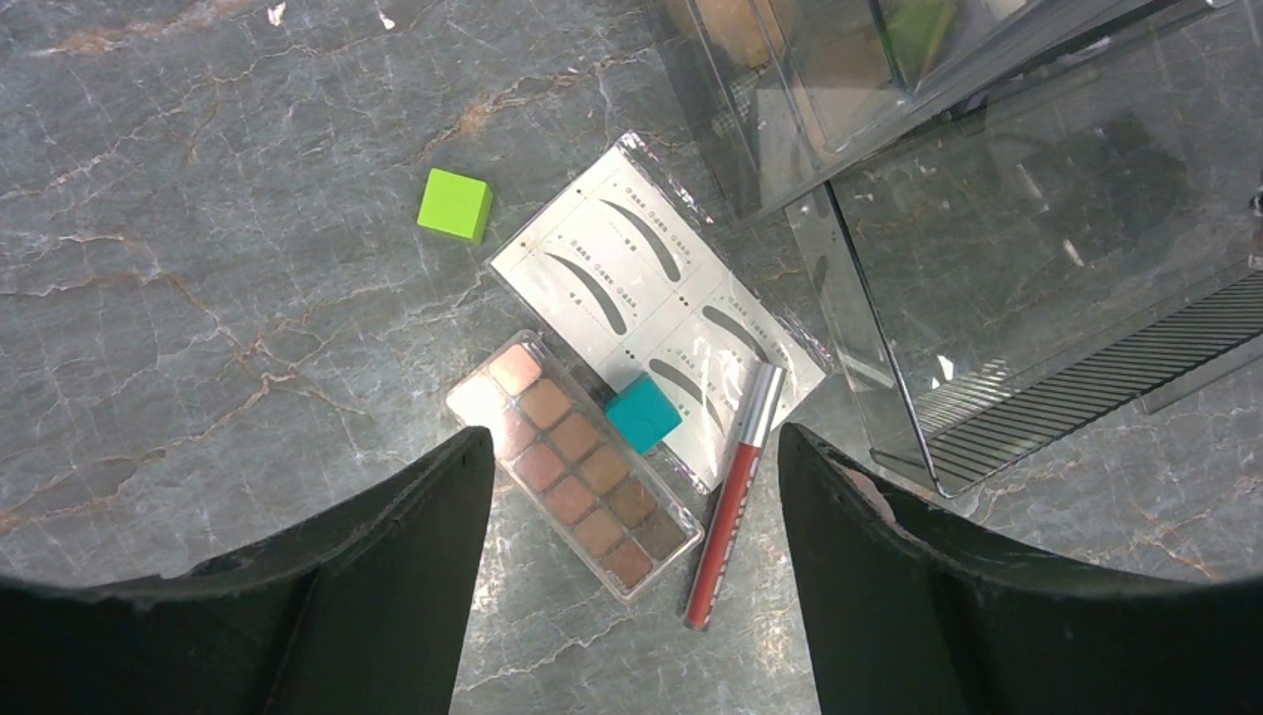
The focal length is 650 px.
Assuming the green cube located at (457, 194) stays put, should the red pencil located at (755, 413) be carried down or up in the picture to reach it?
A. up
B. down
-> A
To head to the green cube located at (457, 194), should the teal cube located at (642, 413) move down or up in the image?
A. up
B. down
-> A
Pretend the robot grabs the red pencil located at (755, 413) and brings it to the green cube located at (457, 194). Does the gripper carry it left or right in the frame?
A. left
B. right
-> A
